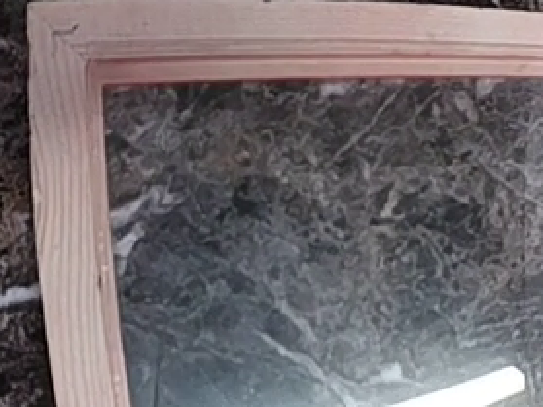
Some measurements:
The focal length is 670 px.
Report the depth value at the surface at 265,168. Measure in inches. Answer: 7.7 in.
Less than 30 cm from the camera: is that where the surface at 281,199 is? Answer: Yep.
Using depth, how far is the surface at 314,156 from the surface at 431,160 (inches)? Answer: 1.6 in.
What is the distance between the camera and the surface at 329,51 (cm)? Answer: 18.7 cm.
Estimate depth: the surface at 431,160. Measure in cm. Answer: 21.2 cm.
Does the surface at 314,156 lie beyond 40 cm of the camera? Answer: Nope.
